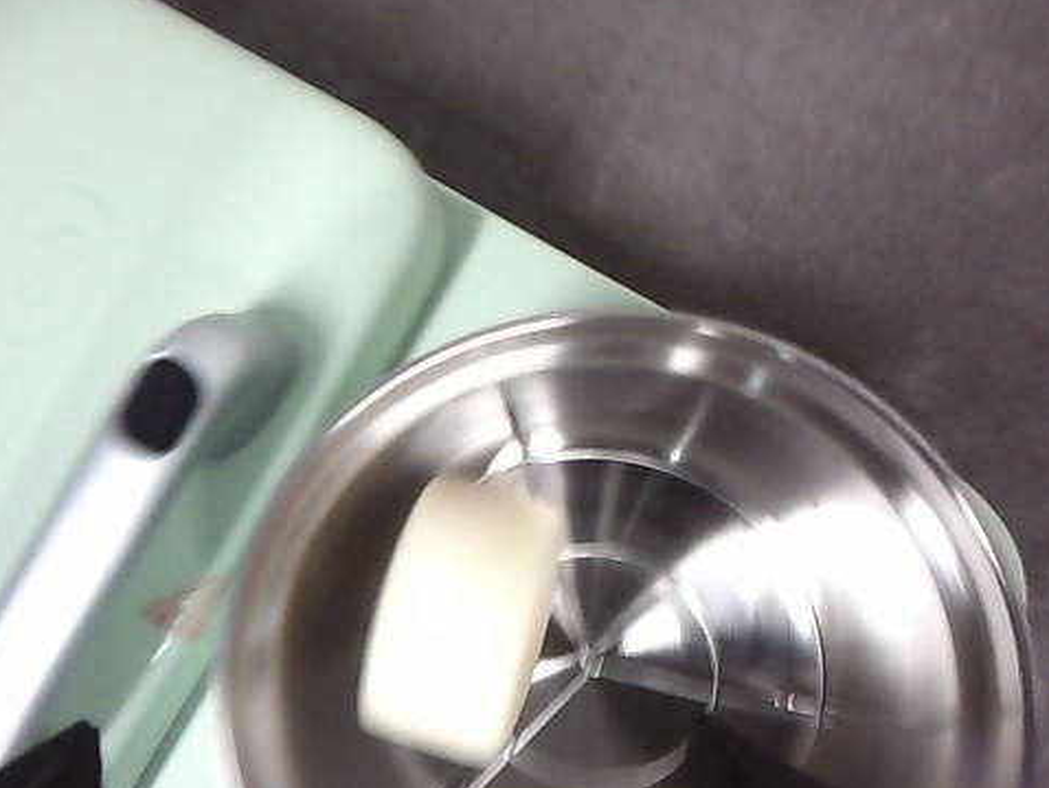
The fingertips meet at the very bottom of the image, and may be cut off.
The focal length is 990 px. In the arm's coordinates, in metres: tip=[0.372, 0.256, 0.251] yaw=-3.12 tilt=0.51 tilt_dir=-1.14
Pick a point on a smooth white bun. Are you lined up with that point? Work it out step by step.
Smooth white bun: at (459, 615)
Where the gripper would land: (483, 693)
Offset right in the image ≈ -0.004 m
Offset up in the image ≈ 0.016 m
Image right, in the arm's axes = (cos(yaw), sin(yaw)) = (cos(-3.12), sin(-3.12)) = (-1.000, -0.022)
Image up, in the arm's axes = (-sin(yaw), cos(yaw)) = (0.022, -1.000)
Move = offset right × image right + offset up × image up = -0.004 × (-1.000, -0.022) + 0.016 × (0.022, -1.000) = (0.004, -0.016) m
New position = tip + move = (0.372, 0.256) + (0.004, -0.016) = (0.376, 0.240) m
Length of the move = √(0.004² + (-0.016)²) = 0.016 m
Lined up (within 0.02 m)? 0.016 < 0.02, so yes
